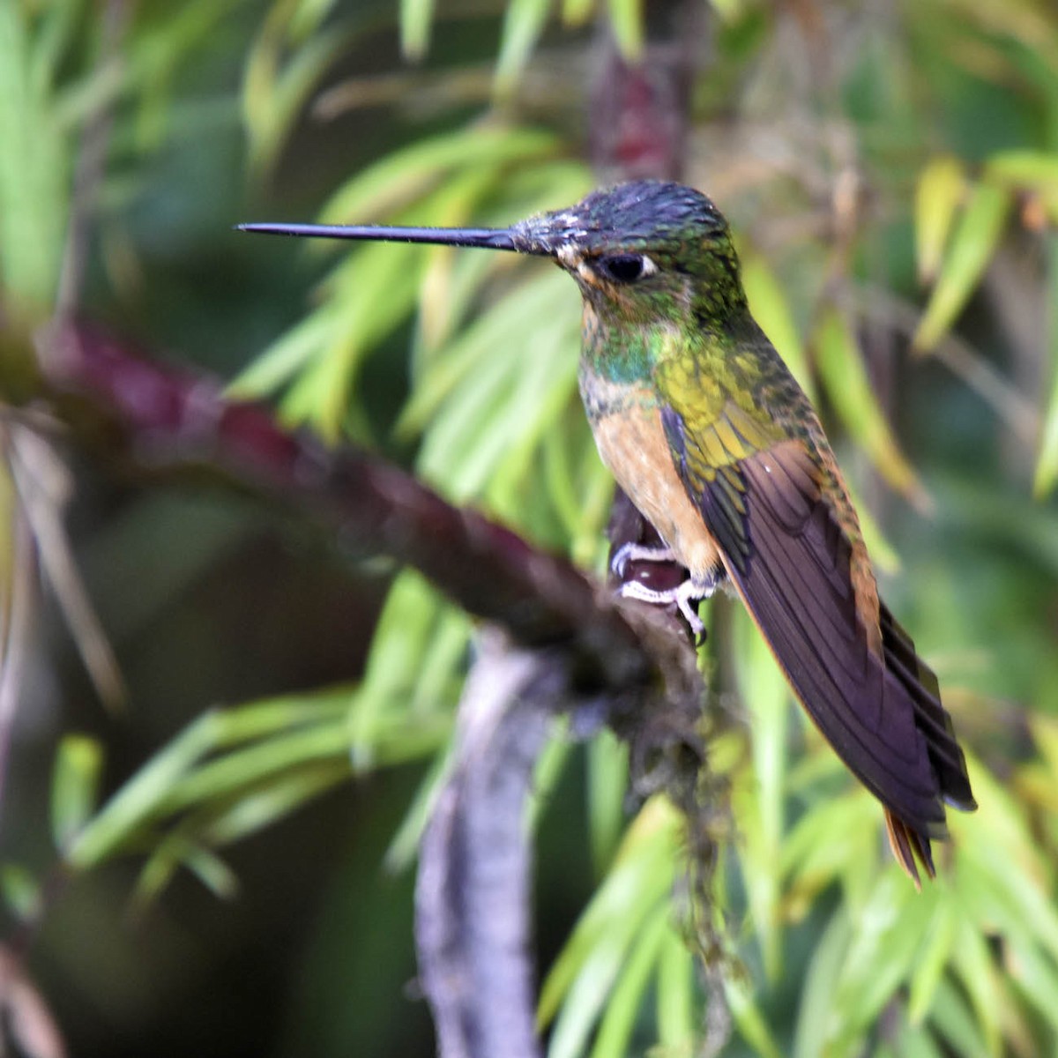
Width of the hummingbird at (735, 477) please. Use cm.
3.0 cm or so.

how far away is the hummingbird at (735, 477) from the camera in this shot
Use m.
Estimated at 0.269 m.

